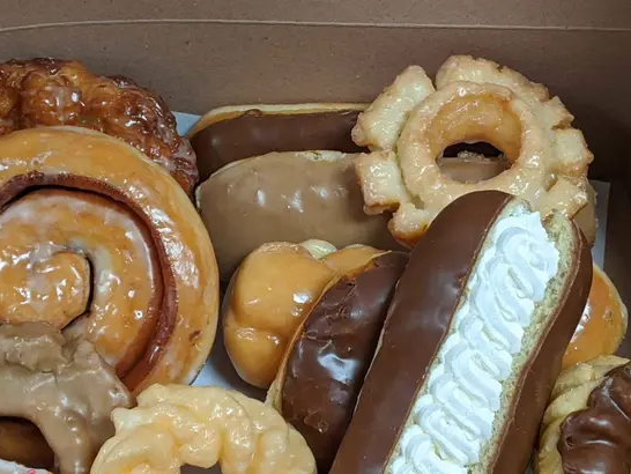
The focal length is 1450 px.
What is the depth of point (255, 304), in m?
0.560
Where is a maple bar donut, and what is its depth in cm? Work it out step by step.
Location: (303, 201)
Opposite edges: (201, 215), (502, 169)
Span in pixels = √((502 − 201)² + (215 − 169)²) = 304 px
Real span ≈ 12.6 cm
Distance from the camera = focal length × real span ÷ span in pixels = 1450 × 12.6 ÷ 304 = 60.1 cm
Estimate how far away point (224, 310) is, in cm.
58.3
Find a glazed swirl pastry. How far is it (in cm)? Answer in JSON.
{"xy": [53, 259], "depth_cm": 55.6}
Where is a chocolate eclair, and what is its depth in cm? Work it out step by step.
Location: (272, 132)
Opposite edges: (191, 141), (355, 120)
Span in pixels = √((355 − 191)² + (141 − 120)²) = 165 px
Real span ≈ 7.0 cm
Distance from the camera = focal length × real span ÷ span in pixels = 1450 × 7.0 ÷ 165 = 61.5 cm
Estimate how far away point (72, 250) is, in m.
0.562
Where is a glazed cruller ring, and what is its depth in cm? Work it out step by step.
Location: (467, 120)
Opposite edges: (358, 143), (583, 139)
Span in pixels = √((583 − 358)² + (143 − 139)²) = 225 px
Real span ≈ 9.0 cm
Distance from the camera = focal length × real span ÷ span in pixels = 1450 × 9.0 ÷ 225 = 58.0 cm
